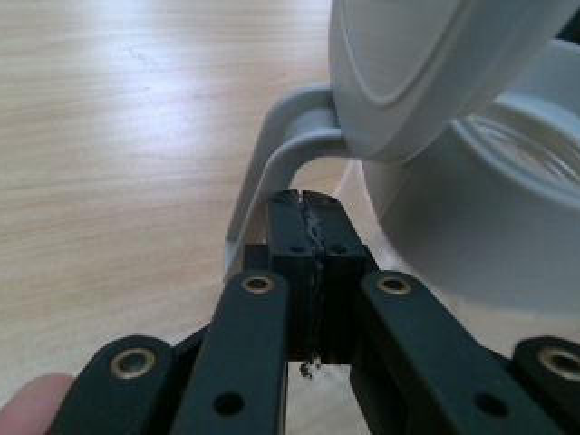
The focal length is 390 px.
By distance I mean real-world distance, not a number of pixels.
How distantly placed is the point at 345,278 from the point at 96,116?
0.184 metres

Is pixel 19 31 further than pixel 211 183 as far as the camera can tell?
Yes

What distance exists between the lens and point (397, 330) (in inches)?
2.46

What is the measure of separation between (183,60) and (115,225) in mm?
147

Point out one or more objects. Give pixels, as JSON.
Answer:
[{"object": "lid", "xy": [430, 73]}]

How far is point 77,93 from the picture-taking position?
8.48 inches

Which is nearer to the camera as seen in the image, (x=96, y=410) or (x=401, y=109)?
(x=96, y=410)

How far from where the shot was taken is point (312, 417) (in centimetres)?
13.7

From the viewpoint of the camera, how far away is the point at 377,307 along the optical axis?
6.9cm

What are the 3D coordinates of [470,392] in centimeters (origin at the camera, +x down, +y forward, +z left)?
(2.2, 5.2, -2.3)

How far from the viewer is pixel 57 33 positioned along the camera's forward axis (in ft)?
0.815

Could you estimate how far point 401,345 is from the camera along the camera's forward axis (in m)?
0.060

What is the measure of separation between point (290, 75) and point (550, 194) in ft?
0.763

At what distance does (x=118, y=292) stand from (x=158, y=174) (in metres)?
0.067

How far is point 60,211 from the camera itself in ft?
0.540

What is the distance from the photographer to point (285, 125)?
0.113 meters

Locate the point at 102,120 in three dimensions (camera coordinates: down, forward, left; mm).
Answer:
(-53, 206, 102)

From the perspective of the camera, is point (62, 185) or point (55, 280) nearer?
point (55, 280)
